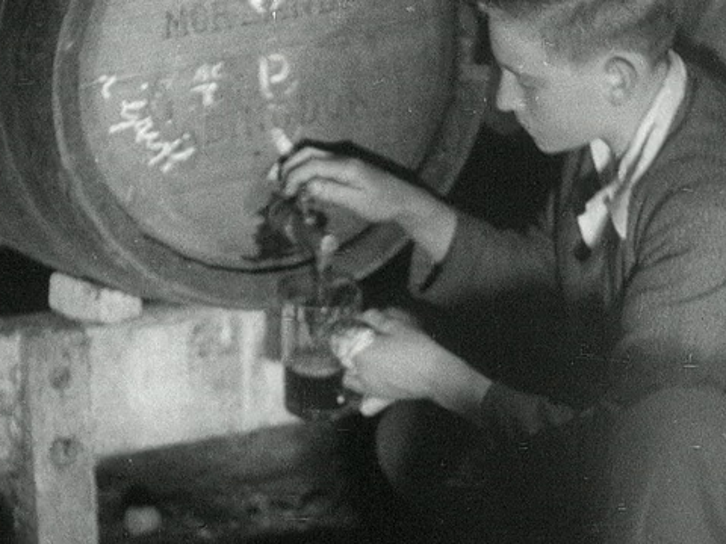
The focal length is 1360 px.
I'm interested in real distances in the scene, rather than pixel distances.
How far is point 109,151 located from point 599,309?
3.33ft

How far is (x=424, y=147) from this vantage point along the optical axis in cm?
268

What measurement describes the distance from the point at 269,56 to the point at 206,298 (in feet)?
1.44

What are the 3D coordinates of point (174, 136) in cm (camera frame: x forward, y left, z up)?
(232, 32, 23)

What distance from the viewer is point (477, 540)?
2865 mm

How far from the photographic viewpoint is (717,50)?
11.5 feet

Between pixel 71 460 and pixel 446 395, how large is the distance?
2.35ft

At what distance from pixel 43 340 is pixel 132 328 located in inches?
6.5

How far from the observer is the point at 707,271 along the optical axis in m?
2.18

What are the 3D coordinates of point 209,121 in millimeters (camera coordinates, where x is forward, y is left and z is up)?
(2348, 265, 259)

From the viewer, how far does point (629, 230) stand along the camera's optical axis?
7.75 ft

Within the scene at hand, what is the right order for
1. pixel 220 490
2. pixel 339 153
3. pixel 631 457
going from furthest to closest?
pixel 220 490, pixel 339 153, pixel 631 457

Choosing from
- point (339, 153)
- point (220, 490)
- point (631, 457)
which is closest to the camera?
point (631, 457)

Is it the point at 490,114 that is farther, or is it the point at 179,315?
the point at 490,114

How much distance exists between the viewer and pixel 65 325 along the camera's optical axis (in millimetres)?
2522

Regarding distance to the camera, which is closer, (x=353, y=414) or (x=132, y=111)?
(x=132, y=111)

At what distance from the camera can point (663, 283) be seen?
220 cm

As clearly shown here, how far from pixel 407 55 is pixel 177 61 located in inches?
19.5

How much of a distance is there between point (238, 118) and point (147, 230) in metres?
0.25

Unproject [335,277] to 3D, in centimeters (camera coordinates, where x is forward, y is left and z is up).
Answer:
(256, 5, -1)

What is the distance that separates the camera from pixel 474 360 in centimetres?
295

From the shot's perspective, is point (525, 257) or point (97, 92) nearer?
point (97, 92)

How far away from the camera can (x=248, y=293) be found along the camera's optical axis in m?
2.47
